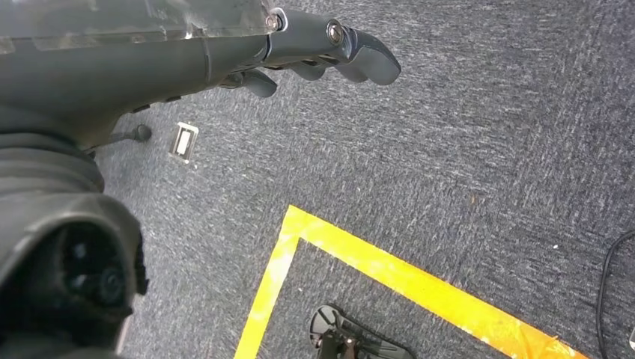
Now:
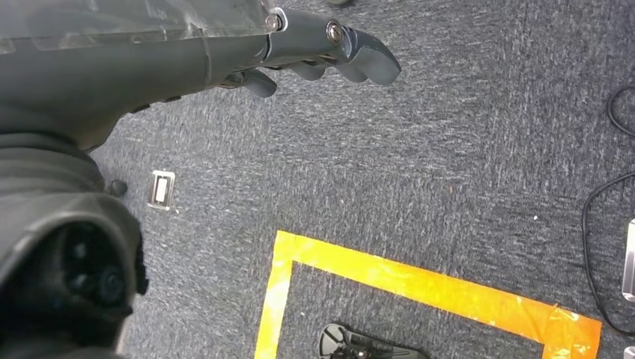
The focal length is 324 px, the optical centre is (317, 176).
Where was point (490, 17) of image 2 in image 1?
[558, 23]
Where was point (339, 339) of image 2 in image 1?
[331, 321]
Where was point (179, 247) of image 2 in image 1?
[192, 202]
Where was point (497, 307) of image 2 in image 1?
[494, 325]
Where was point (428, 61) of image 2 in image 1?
[478, 61]
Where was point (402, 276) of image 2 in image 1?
[404, 275]
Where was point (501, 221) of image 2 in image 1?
[518, 242]
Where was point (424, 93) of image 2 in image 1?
[466, 95]
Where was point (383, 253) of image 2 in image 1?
[390, 249]
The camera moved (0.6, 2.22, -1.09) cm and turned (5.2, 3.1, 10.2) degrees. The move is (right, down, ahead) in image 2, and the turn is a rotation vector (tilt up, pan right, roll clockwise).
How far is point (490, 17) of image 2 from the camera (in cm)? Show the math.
Match in image 1: (558, 23)
Lens distortion: small
Without the rotation = (558, 23) rotated by (-5.2, -3.1, -10.2) degrees = (497, 27)
Parallax in y = 27 − 17 = 10 px
Pixels from centre = 27 − 176 = -149 px
Depth = (focal length × move down − pixels from centre × move ahead) ÷ parallax = (324 × 2.22 − (-149) × (-1.09)) ÷ 10 = (719.28 − 162.41) ÷ 10 = 556.87 ÷ 10 = 55.7 cm
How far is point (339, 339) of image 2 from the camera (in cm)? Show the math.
Match in image 1: (331, 321)
Lens distortion: small
Without the rotation = (331, 321) rotated by (-5.2, -3.1, -10.2) degrees = (343, 354)
Parallax in y = 354 − 339 = 15 px
Pixels from centre = 354 − 176 = 178 px
Depth = (focal length × move down − pixels from centre × move ahead) ÷ parallax = (324 × 2.22 − 178 × (-1.09)) ÷ 15 = (719.28 − (-194.02)) ÷ 15 = 913.3 ÷ 15 = 60.9 cm
